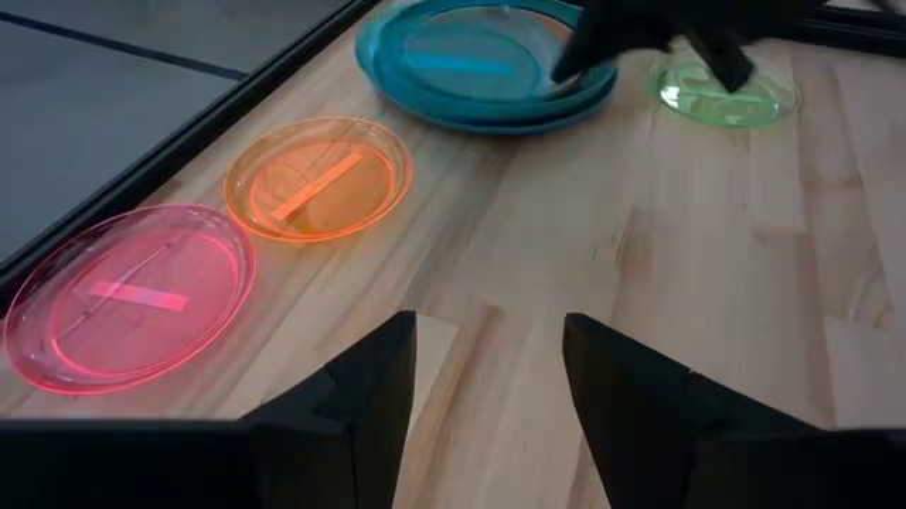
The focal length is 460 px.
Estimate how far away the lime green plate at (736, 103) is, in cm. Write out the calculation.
Real size ≈ 15.6 cm
Edges: (650, 80), (798, 102)
Size in pixels = √((798 − 650)² + (102 − 80)²) = 150 px
Distance from the camera = focal length × real size ÷ size in pixels = 460 × 15.6 ÷ 150 = 47.8 cm
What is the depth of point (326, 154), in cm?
42.5
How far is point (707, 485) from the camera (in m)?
0.056
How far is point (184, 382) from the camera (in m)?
0.284
